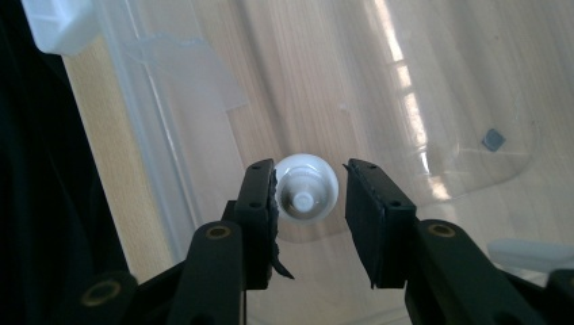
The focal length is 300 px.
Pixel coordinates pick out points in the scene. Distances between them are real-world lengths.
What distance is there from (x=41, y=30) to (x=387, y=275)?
0.149 m

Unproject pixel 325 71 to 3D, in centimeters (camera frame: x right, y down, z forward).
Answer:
(2.3, -5.5, 17.6)

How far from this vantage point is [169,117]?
0.180 meters

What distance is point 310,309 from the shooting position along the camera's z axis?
0.181m

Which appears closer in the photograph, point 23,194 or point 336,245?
point 336,245

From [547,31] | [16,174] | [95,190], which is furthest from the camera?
[95,190]

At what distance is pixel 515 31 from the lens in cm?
17.3

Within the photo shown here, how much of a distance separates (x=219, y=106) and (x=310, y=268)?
11.4 cm

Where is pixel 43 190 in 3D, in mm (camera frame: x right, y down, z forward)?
(-173, 20, 208)

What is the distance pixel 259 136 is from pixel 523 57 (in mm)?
164

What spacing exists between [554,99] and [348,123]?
12.3 centimetres

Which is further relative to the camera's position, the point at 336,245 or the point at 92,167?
the point at 92,167

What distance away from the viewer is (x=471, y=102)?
0.174m

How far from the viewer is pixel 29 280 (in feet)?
0.680

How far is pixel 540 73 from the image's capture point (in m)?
0.173

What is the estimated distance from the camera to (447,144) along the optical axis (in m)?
0.175

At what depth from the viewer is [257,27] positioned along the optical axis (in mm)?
177
